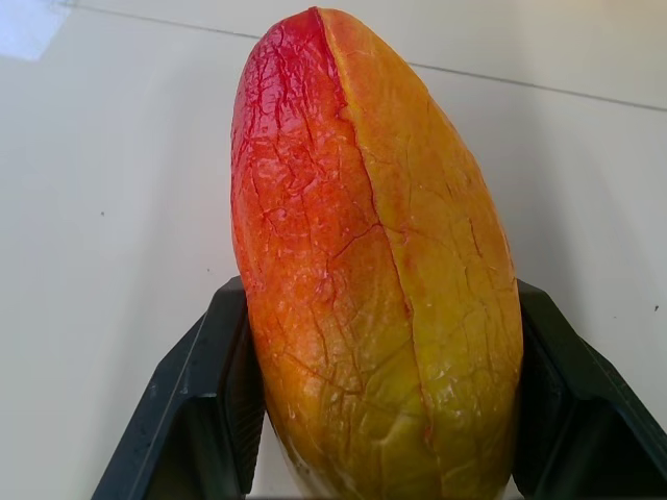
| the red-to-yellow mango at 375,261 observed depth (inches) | 2.3 |
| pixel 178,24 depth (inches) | 6.7 |
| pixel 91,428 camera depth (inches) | 4.0 |
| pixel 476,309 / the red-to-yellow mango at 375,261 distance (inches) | 0.7 |
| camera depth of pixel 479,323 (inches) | 2.4 |
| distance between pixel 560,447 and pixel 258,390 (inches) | 1.9 |
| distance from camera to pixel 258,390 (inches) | 2.9 |
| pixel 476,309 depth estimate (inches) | 2.4 |
